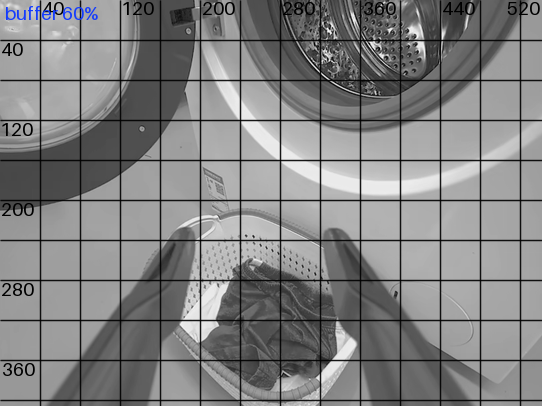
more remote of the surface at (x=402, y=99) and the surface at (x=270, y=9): The surface at (x=270, y=9).
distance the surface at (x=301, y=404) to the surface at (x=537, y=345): 0.391 meters.
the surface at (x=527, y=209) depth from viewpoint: 0.303 meters.
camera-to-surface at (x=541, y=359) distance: 0.484 meters.
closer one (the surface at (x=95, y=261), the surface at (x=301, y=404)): The surface at (x=301, y=404).
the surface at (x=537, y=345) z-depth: 0.501 meters.
